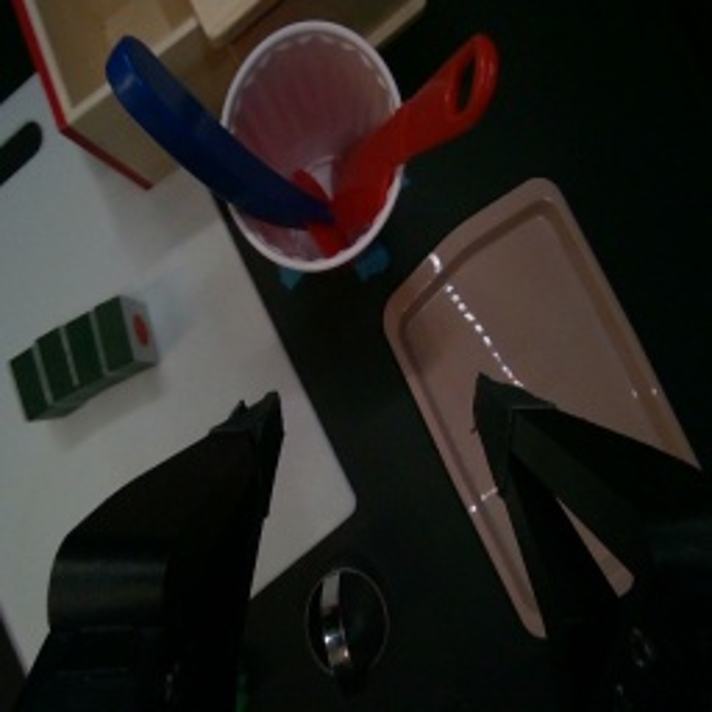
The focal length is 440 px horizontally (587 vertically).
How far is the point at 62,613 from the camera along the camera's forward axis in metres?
0.070

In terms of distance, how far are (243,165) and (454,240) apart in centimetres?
16.3

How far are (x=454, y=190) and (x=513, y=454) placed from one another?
243 mm

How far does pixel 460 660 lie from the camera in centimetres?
32.2

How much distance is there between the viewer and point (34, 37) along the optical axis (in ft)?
0.906

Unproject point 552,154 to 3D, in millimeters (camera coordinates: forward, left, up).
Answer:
(325, -145, 114)

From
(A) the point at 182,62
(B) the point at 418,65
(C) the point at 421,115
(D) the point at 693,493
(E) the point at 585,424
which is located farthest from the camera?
(B) the point at 418,65

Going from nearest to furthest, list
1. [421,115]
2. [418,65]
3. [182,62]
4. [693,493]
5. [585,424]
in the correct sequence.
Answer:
[693,493] → [585,424] → [421,115] → [182,62] → [418,65]

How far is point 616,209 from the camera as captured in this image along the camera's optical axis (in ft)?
1.045

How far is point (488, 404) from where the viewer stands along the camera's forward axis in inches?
5.25

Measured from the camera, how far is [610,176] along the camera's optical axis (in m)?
0.320

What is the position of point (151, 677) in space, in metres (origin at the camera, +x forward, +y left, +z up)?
(0.066, 0.032, -0.037)

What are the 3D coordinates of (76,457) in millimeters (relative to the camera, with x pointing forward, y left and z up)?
(361, 237, -63)

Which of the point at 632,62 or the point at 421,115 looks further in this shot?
the point at 632,62

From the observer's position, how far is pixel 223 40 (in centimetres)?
25.0

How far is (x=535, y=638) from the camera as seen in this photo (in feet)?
1.035

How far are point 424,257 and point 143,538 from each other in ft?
0.940

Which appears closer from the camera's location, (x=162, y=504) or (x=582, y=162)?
(x=162, y=504)

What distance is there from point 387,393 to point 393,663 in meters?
0.152

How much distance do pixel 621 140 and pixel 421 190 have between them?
15.0cm

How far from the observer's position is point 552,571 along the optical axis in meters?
0.106

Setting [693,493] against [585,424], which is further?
[585,424]

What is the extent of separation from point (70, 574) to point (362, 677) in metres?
0.254
